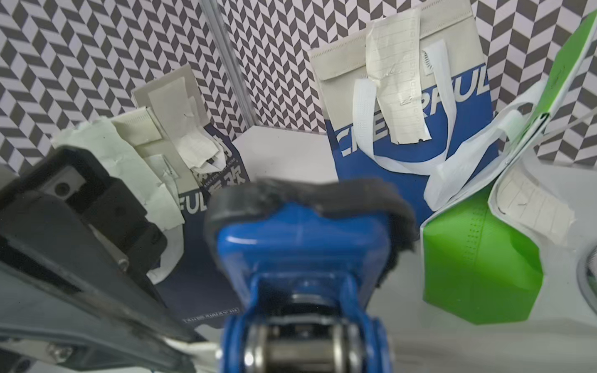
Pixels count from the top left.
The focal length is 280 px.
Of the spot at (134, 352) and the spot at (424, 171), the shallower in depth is the spot at (134, 352).
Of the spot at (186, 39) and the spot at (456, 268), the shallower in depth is the spot at (456, 268).
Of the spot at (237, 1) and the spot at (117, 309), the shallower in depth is the spot at (117, 309).
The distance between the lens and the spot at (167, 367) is 3.4 inches.
